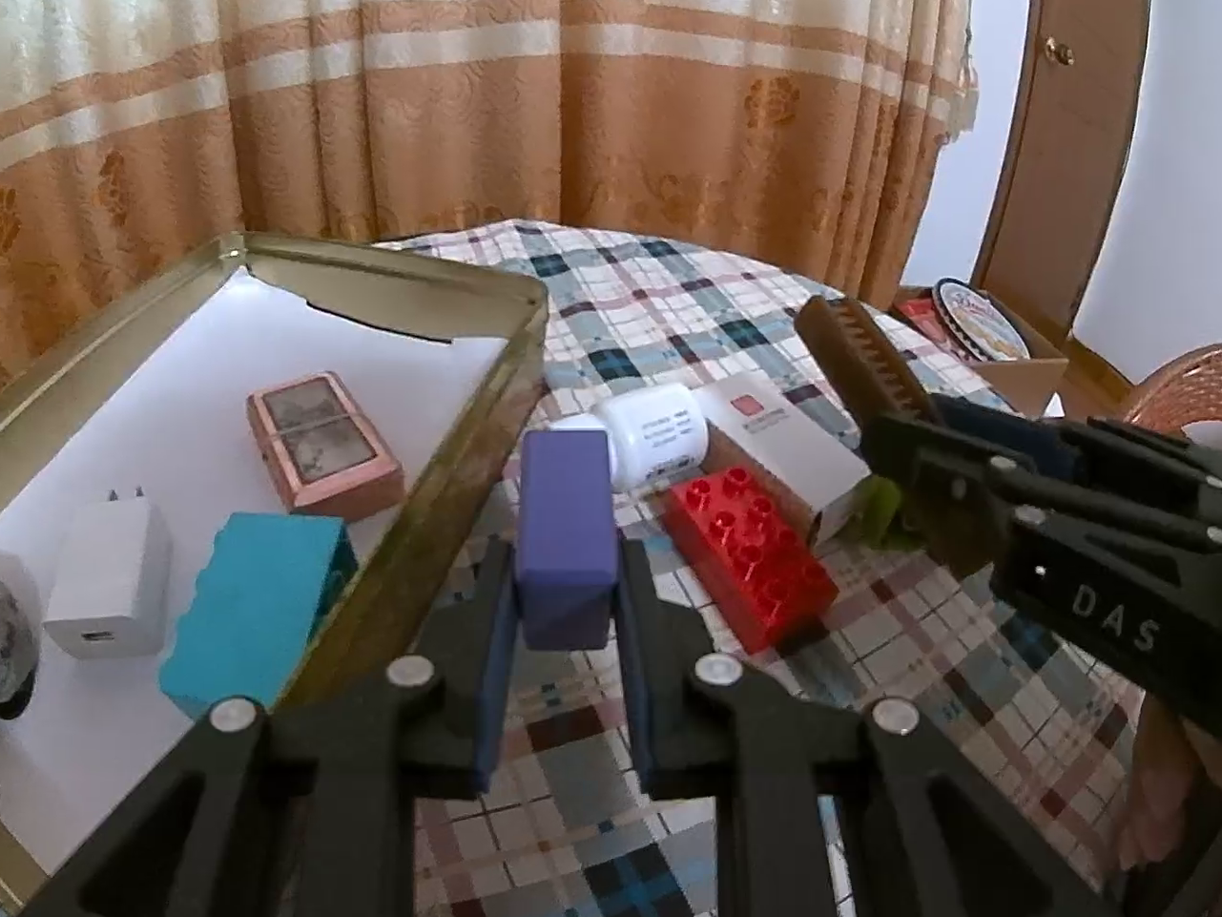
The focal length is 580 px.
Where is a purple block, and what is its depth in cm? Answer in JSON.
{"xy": [568, 536], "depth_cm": 11.1}
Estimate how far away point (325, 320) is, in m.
0.289
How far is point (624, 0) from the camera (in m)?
0.472
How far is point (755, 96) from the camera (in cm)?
66.4
